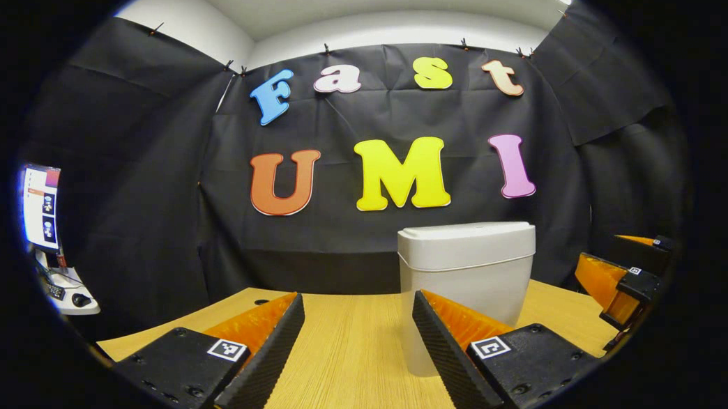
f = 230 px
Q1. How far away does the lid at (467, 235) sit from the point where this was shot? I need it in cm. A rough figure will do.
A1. 23

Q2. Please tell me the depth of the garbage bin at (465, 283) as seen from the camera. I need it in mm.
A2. 227

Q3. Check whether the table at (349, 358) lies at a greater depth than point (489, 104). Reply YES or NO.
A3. NO.

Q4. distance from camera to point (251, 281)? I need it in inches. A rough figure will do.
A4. 29

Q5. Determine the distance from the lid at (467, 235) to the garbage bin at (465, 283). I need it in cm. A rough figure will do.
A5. 7

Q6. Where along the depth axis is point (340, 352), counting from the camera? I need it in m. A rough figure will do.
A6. 0.35

